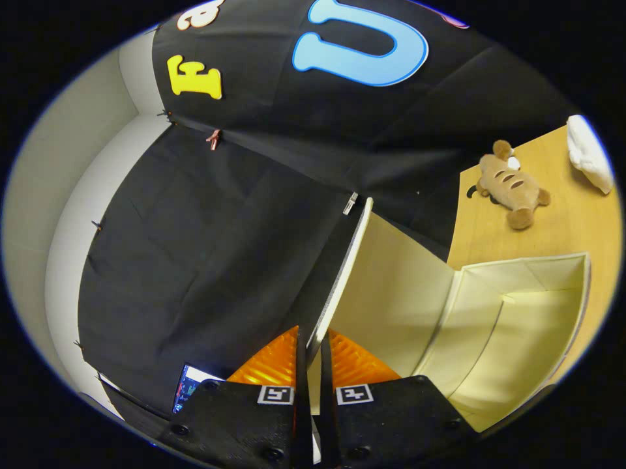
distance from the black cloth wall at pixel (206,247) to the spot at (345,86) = 82.1 centimetres
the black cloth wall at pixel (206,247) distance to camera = 78.9 centimetres
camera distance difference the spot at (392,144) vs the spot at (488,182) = 26.6 centimetres
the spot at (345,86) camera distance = 46.9 centimetres
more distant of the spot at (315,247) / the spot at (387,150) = The spot at (315,247)
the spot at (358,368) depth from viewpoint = 8.3 centimetres
